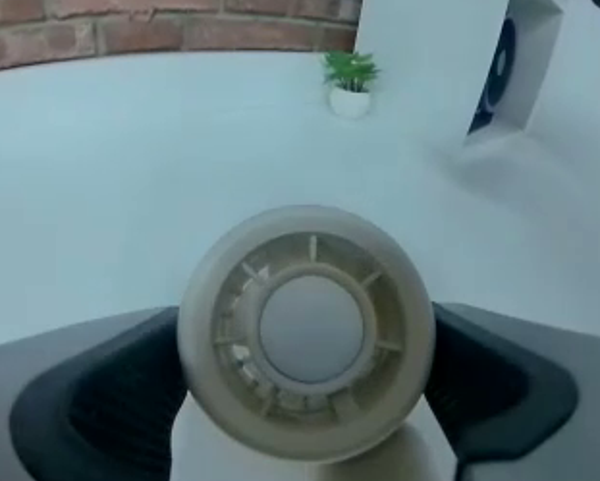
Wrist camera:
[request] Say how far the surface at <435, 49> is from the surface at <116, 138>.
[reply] 16.3 in
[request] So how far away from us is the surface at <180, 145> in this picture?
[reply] 11.5 in
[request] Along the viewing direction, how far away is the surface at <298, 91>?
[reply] 16.2 in
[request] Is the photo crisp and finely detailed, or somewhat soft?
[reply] Somewhat soft
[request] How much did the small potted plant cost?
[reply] Can't tell from the photo
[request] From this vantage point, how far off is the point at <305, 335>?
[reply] 3.6 in
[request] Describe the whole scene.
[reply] A gripper with two dark fingers holds a round, beige object with a pale disc at its centre and a ring of short ribs around it. Behind it is a broad, pale surface with a small green plant in a white pot. Red brick shows along the top left, and a pale box-like item with a dark round shape is at the upper right.
